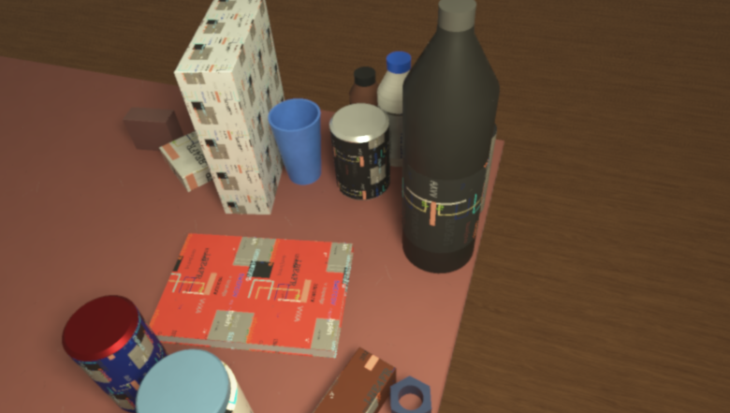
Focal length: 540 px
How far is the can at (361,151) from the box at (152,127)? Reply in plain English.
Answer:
They're about 333 mm apart.
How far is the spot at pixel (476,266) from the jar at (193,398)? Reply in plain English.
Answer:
They're about 1131 mm apart.
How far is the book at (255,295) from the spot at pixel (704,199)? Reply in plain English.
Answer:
They're about 1496 mm apart.
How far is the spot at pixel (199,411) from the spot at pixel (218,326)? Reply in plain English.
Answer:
They're about 167 mm apart.
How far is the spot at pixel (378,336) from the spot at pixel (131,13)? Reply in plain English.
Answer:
They're about 2519 mm apart.
